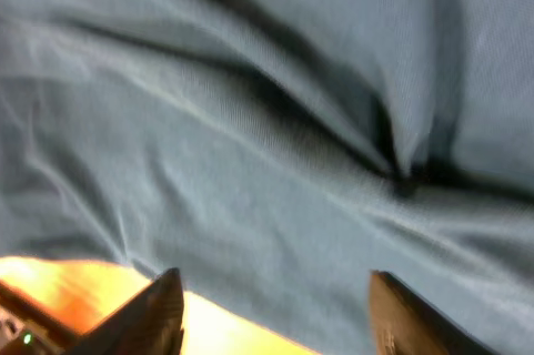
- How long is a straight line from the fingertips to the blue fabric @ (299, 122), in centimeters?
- 11.3 cm
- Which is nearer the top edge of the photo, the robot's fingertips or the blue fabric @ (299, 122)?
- the blue fabric @ (299, 122)
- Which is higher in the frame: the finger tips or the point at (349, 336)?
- the finger tips
